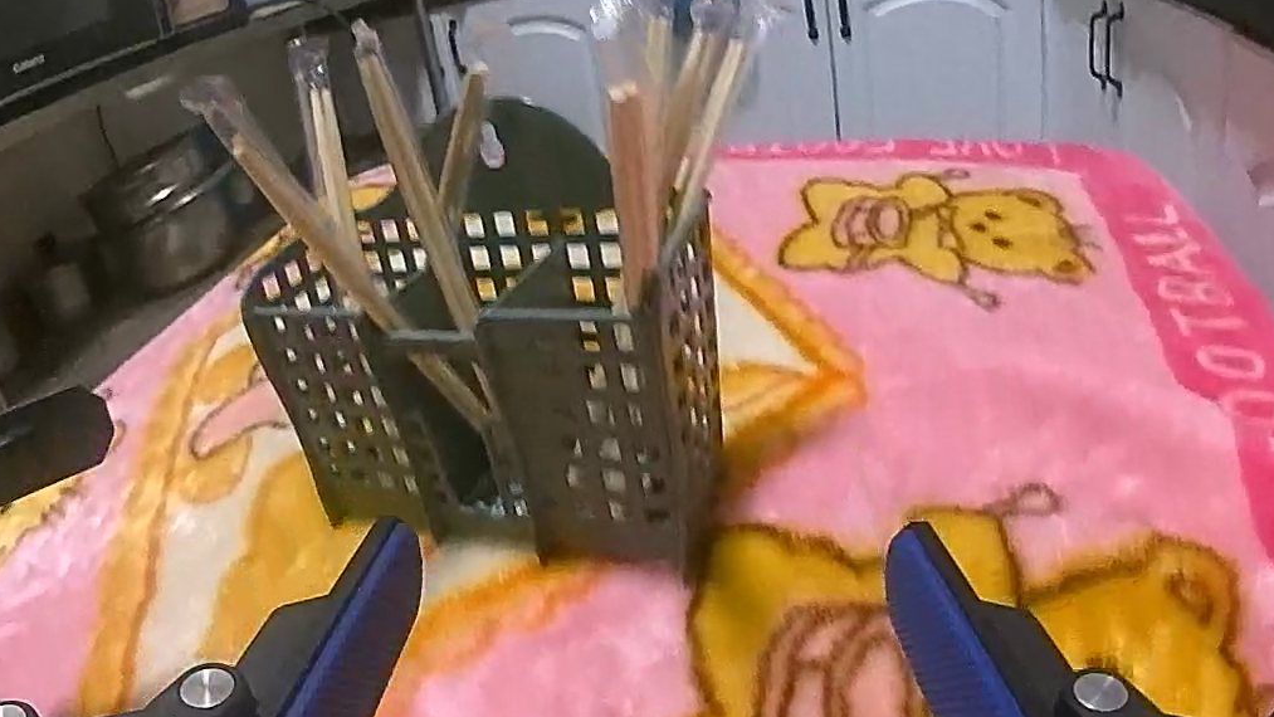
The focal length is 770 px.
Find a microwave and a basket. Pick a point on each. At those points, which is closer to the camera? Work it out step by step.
Microwave: pixel (77, 1), depth ≈ 71.8 cm
Basket: pixel (594, 455), depth ≈ 26.2 cm
Comparison: 26.2 < 71.8
Closer to the camera: basket
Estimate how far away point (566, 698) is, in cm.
23.5
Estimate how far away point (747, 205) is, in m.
0.57
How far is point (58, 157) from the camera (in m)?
1.05
